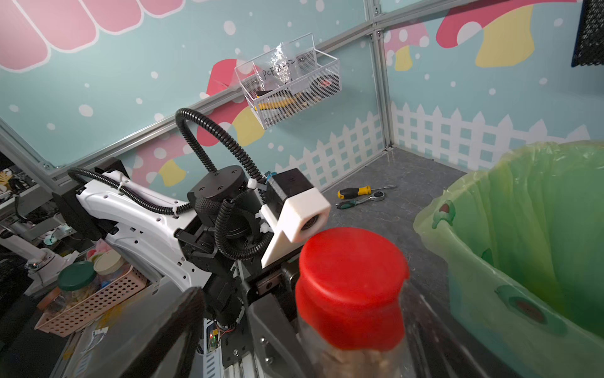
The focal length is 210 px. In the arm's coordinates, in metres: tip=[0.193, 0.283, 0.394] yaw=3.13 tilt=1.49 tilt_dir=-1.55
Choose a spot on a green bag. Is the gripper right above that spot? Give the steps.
Green bag: at (512, 226)
Going straight down, the gripper lands at: (320, 343)
Error right in the picture ≈ 0.248 m
Error up in the picture ≈ 0.169 m
Picture right, in the arm's axes = (cos(yaw), sin(yaw)) = (cos(3.13), sin(3.13)) = (-1.000, 0.012)
Picture up, in the arm's axes = (-sin(yaw), cos(yaw)) = (-0.012, -1.000)
Move = error right * picture right + error up * picture up = 0.248 * (-1.000, 0.012) + 0.169 * (-0.012, -1.000) = (-0.250, -0.166) m
Goal = tip + move = (0.193, 0.283) + (-0.250, -0.166) = (-0.057, 0.117) m
Distance to move = sqrt((-0.250)^2 + (-0.166)^2) = 0.300 m
Lined up (within 0.02 m)? 0.300 >= 0.02, so no
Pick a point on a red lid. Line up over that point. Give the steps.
Red lid: at (353, 266)
Going straight down, the gripper lands at: (320, 343)
Error right in the picture ≈ 0.028 m
Error up in the picture ≈ 0.024 m
Picture right, in the arm's axes = (cos(yaw), sin(yaw)) = (cos(3.13), sin(3.13)) = (-1.000, 0.012)
Picture up, in the arm's axes = (-sin(yaw), cos(yaw)) = (-0.012, -1.000)
Move = error right * picture right + error up * picture up = 0.028 * (-1.000, 0.012) + 0.024 * (-0.012, -1.000) = (-0.028, -0.024) m
Goal = tip + move = (0.193, 0.283) + (-0.028, -0.024) = (0.165, 0.259) m
Distance to move = sqrt((-0.028)^2 + (-0.024)^2) = 0.037 m
Already lined up (within 0.02 m)? 0.037 >= 0.02, so no
